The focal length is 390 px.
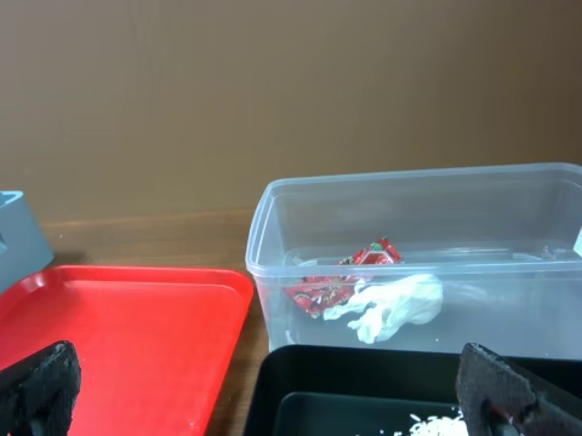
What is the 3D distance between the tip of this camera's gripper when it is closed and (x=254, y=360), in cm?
26.5

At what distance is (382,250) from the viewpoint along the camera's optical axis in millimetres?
441

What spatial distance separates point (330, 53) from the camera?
1.747 ft

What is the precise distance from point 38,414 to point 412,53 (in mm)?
564

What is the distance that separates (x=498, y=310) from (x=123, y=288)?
38.1 cm

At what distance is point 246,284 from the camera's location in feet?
1.388

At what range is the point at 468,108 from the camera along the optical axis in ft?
1.838

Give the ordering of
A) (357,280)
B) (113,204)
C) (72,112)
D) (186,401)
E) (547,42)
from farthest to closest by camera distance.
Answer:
(113,204), (72,112), (547,42), (186,401), (357,280)

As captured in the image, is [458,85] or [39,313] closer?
[39,313]

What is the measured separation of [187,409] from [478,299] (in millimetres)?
229

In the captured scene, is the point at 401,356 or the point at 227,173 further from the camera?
the point at 227,173

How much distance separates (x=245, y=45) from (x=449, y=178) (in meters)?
0.319

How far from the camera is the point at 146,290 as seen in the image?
446 mm

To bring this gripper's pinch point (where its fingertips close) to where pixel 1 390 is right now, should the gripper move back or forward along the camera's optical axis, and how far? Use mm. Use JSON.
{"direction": "back", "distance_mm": 29}

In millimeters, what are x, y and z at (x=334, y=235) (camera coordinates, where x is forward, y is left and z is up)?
(456, -49, -20)

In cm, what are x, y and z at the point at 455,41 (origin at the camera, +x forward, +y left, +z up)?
(52.3, -21.4, 23.0)

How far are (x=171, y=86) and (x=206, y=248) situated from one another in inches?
9.44

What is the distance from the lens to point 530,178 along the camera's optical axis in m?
0.406

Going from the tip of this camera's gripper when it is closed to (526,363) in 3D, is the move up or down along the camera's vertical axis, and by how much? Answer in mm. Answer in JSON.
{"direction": "down", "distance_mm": 62}

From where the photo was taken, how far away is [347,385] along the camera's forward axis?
29.9 cm

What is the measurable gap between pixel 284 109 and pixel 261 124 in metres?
0.040

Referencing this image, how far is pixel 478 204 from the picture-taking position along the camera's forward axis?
1.378ft

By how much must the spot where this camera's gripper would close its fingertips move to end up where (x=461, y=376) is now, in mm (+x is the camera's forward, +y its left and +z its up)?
(1, -46, -3)

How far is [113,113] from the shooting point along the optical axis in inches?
22.57

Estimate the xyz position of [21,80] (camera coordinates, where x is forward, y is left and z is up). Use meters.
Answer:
(0.554, 0.399, 0.204)

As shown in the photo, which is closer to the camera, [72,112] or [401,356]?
[401,356]

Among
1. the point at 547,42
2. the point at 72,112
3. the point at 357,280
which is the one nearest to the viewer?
the point at 357,280
